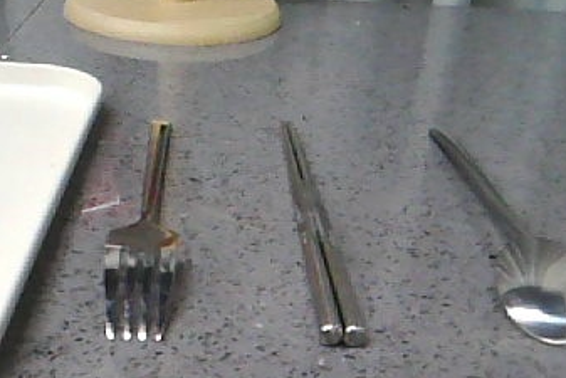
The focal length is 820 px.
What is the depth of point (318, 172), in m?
0.366
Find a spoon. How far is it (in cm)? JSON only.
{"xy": [553, 296], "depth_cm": 27.6}
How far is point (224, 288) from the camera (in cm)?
27.8
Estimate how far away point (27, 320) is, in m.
0.255
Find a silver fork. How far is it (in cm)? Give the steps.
Location: (143, 249)
Edge pixels: (121, 228), (178, 235)
Size in pixels = √((178 − 121)² + (235 − 228)²) = 57 px
Real size ≈ 1.9 cm
Distance from the camera = focal length × real size / size in pixels = 820 × 1.9 / 57 = 27.3 cm
